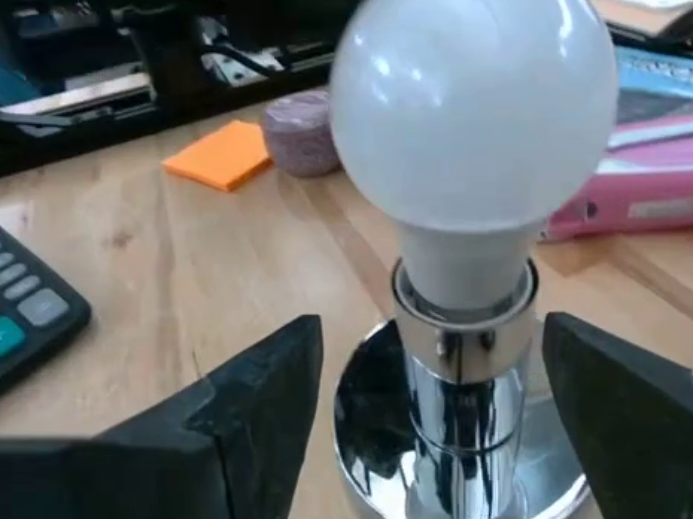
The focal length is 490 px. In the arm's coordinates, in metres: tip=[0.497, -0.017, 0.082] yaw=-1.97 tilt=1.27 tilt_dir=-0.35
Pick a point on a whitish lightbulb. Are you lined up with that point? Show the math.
Whitish lightbulb: pixel (471, 109)
Where the gripper would land if lowered straight down: (440, 338)
Error right in the image ≈ 0.008 m
Error up in the image ≈ -0.010 m (as if seen from straight overhead; perspective puts the point's pixel above the landing spot)
Image right, in the arm's axes = (cos(yaw), sin(yaw)) = (cos(-1.97), sin(-1.97)) = (-0.389, -0.921)
Image up, in the arm's axes = (-sin(yaw), cos(yaw)) = (0.921, -0.389)
Move = error right × image right + error up × image up = 0.008 × (-0.389, -0.921) + (-0.010) × (0.921, -0.389) = (-0.012, -0.003) m
Goal = tip + move = (0.497, -0.017) + (-0.012, -0.003) = (0.485, -0.020) m
Length of the move = √((-0.012)² + (-0.003)²) = 0.012 m
Lined up (within 0.02 m)? 0.012 < 0.02, so yes
